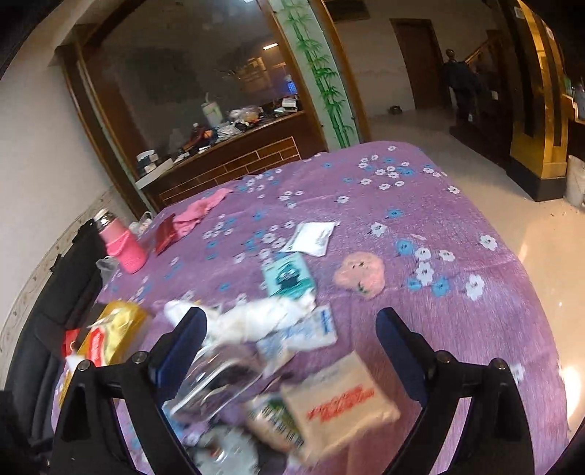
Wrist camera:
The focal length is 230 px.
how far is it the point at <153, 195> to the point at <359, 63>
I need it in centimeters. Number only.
390.2
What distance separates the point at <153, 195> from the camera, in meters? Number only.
1.327
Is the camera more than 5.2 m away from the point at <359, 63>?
no
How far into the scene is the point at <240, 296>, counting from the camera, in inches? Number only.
11.7
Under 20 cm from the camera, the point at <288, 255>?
no
